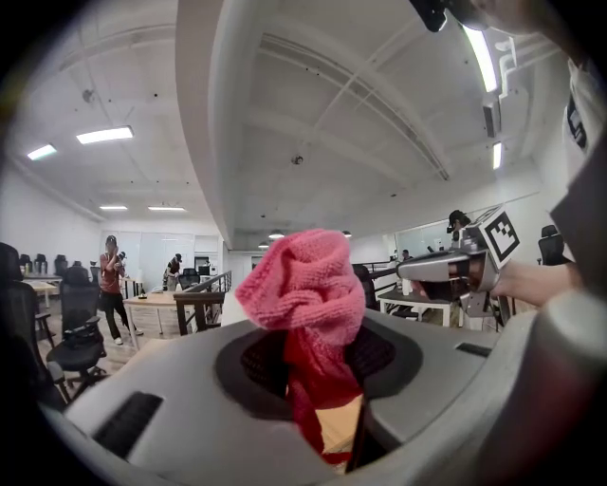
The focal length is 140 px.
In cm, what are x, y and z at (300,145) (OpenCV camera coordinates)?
(-26.5, -187.8, 259.3)

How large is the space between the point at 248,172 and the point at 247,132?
1185mm

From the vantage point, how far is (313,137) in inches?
95.22

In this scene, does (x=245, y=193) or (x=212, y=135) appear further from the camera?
(x=245, y=193)

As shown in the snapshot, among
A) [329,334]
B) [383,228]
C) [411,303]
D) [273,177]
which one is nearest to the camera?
[329,334]

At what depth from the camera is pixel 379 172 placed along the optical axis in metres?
3.514

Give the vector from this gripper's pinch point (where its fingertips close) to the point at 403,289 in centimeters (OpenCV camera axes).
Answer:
(98.7, 51.7, 126.8)

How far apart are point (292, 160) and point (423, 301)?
2.548 meters

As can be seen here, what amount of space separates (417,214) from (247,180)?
554.4 centimetres

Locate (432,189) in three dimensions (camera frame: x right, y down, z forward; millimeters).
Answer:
(3944, -1619, 3769)

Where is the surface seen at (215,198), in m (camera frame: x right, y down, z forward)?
(-1.395, -0.568, 1.779)

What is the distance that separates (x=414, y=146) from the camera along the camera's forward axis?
233.1 cm

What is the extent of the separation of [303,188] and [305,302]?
4.311 m

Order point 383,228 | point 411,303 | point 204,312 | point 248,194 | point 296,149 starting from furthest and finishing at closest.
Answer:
1. point 383,228
2. point 248,194
3. point 296,149
4. point 411,303
5. point 204,312

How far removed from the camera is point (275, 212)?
5315 mm

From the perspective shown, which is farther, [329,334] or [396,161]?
[396,161]

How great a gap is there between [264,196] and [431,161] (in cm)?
482.8

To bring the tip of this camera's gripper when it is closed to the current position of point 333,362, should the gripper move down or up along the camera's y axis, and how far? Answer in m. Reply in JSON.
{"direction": "down", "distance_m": 0.028}

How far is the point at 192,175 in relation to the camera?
9.758ft

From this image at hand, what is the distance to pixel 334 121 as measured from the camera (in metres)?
2.075

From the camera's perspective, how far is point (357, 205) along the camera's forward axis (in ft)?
17.358

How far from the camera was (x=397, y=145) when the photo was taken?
8.424 ft

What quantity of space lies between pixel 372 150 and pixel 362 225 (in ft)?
11.133

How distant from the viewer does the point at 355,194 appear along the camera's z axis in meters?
4.571

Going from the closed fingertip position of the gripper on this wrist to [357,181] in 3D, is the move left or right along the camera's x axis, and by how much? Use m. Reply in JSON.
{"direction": "right", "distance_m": 1.270}

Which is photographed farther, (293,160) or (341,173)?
(341,173)

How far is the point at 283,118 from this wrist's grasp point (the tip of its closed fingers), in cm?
280.5
